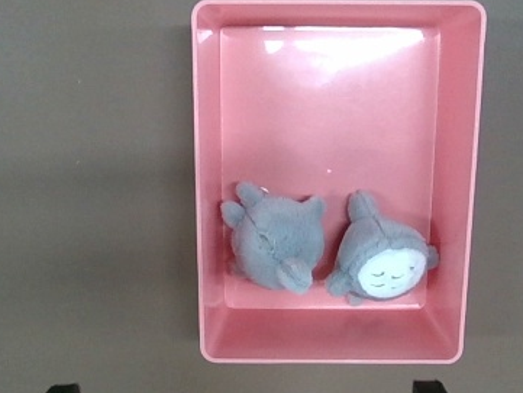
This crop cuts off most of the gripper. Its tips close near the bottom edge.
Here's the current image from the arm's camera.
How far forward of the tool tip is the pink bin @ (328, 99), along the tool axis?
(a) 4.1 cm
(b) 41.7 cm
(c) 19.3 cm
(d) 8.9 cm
b
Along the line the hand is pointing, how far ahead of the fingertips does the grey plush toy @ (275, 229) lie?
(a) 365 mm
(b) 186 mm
a
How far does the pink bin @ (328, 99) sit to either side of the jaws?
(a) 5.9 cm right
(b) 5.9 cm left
a
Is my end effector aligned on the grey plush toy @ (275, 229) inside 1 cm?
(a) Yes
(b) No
b
